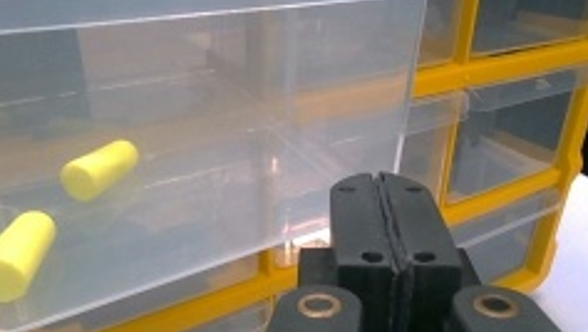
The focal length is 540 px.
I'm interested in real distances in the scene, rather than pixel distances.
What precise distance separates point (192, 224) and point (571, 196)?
56.6 centimetres

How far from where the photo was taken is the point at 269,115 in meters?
0.128

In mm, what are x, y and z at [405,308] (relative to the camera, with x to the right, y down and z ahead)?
(17, 22, 82)

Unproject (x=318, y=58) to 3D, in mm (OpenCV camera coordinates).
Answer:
(6, -25, 127)

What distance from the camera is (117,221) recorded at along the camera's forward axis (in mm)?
119

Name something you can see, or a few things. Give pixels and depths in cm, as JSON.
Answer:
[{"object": "drawer", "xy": [167, 78], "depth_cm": 10.9}, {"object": "cylinders", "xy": [98, 167], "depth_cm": 11.0}]

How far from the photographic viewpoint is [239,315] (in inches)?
10.83

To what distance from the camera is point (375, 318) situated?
0.271 feet

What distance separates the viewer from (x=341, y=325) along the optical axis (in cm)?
6.8

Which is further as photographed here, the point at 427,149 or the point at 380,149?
the point at 427,149

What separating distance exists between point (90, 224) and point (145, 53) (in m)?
0.039

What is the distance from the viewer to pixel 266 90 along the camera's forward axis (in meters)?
0.124

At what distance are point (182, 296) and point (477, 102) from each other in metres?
0.188

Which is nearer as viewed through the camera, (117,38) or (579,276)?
(117,38)

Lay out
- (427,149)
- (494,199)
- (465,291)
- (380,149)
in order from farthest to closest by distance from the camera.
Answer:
(494,199)
(427,149)
(380,149)
(465,291)

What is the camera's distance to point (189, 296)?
26.1 cm

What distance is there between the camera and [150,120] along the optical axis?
4.42 inches

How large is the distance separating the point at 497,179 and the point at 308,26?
0.908ft
